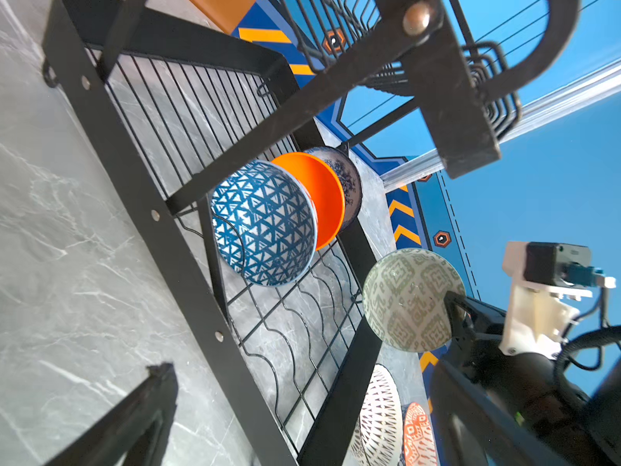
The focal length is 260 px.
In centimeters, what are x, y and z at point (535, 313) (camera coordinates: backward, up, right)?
(-21.7, -6.1, 18.3)

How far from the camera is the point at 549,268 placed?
0.664 ft

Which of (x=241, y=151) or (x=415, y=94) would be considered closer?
(x=415, y=94)

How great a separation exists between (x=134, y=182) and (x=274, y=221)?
0.380ft

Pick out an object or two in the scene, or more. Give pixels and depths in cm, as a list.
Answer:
- pale green bowl (407, 298): 34.3 cm

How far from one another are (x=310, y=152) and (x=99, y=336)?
0.934ft

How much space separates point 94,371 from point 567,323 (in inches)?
14.07

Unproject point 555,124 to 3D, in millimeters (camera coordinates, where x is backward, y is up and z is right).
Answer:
(-624, 241, 579)

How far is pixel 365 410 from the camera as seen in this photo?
0.385 metres

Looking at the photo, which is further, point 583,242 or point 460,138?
point 583,242

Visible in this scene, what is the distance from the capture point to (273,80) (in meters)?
0.408

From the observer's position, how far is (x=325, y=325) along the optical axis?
15.35 inches

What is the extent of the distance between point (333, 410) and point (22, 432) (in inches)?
9.40

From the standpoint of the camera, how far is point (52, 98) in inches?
8.06

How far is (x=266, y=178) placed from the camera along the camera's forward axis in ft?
0.788

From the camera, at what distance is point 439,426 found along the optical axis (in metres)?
0.093

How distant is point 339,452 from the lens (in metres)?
0.236

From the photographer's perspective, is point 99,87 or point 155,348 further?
point 155,348
